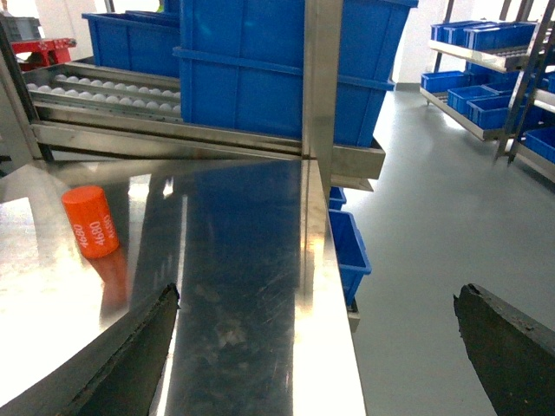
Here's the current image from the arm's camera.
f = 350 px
What distance is the capacitor from the camera at?
(A) 42.4 centimetres
(B) 22.1 centimetres
(C) 6.0 centimetres
(D) 11.6 centimetres
Answer: A
lateral offset of the capacitor from the gripper fingers?
(A) 25.1 centimetres to the right
(B) 25.1 centimetres to the left
Answer: B
